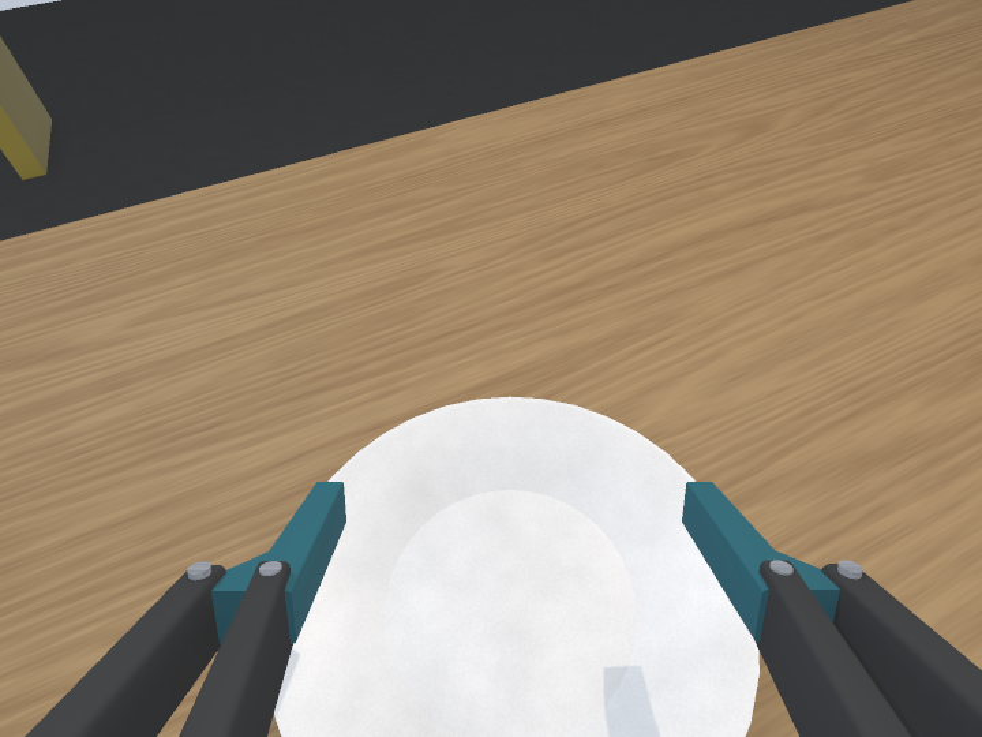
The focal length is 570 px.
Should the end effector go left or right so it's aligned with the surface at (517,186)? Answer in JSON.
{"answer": "right"}

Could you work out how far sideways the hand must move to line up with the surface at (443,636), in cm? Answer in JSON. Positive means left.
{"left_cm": 2.4}

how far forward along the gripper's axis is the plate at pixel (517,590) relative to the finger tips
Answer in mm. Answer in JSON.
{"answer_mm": 31}

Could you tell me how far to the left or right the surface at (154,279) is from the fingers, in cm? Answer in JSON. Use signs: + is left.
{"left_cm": 21.7}

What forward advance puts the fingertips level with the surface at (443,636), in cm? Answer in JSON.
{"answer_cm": 1.9}

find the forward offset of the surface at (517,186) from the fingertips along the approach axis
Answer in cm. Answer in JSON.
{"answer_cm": 28.6}

